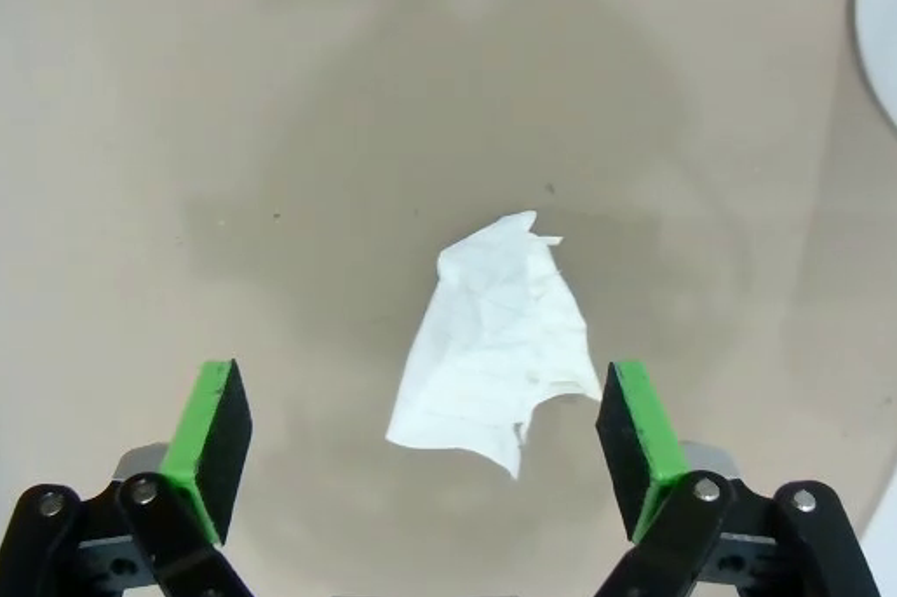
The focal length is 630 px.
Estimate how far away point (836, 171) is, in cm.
19.8
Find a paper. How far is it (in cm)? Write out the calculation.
Pixel: (469, 335)
Endpoints: (424, 316), (589, 362)
Size in the image = √((589 - 424)² + (362 - 316)²) = 171 px
Actual size ≈ 6.0 cm
Depth = focal length × actual size / size in the image = 630 × 6.0 / 171 = 22.1 cm
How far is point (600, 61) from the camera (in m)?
0.182
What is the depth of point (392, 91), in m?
0.183
